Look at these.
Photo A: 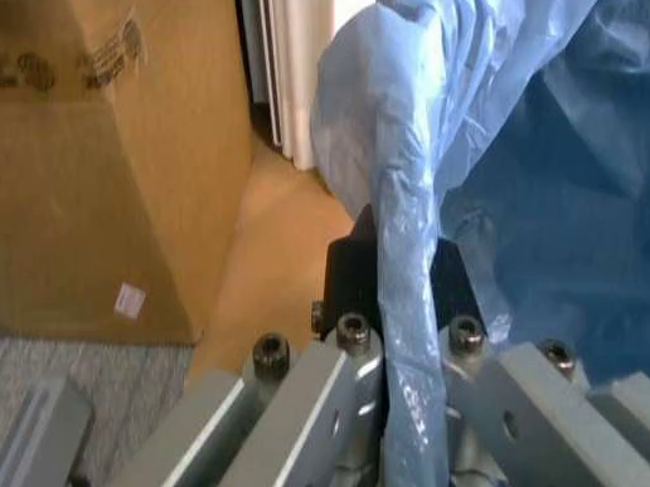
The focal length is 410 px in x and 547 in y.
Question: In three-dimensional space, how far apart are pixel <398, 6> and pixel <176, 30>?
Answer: 416 mm

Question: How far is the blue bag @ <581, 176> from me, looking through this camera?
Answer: 196 mm

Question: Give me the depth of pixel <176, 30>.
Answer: 469 mm

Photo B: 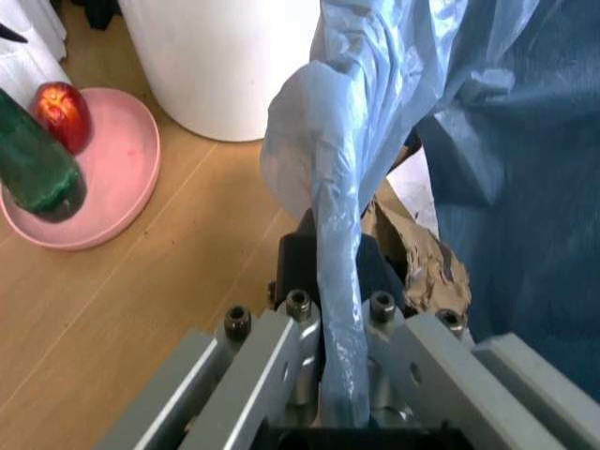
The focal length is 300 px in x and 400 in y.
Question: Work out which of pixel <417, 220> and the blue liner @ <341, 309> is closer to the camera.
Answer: the blue liner @ <341, 309>

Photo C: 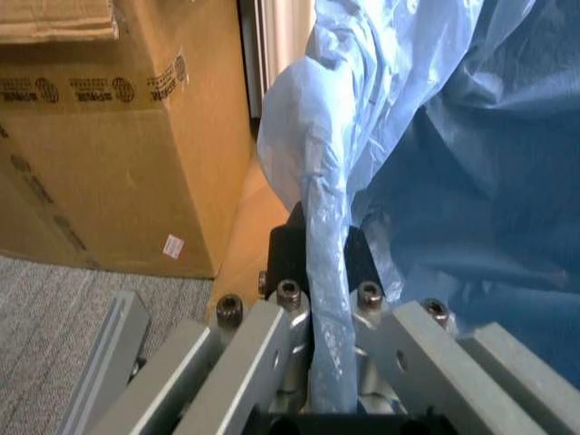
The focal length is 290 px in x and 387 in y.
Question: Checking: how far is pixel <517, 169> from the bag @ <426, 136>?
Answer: 59 mm

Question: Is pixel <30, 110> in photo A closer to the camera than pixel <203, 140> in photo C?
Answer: yep

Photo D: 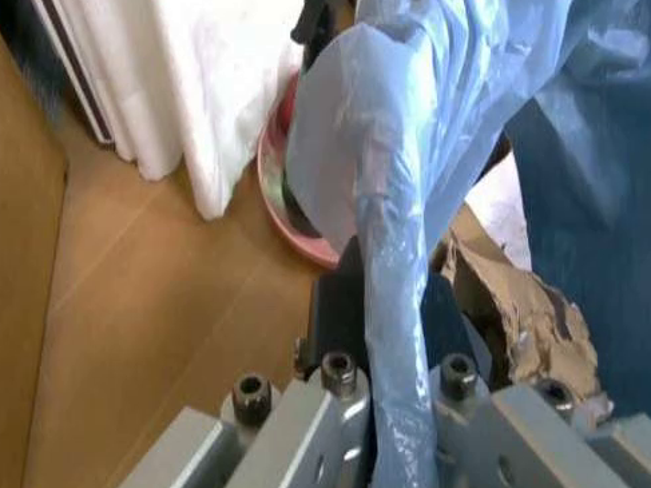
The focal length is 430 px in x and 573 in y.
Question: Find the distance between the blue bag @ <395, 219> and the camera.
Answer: 98 mm

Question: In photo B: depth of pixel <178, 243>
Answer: 440 mm

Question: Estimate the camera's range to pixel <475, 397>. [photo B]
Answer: 63 mm

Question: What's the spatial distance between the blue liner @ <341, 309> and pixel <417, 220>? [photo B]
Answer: 148 mm

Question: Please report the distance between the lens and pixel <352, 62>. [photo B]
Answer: 110 mm

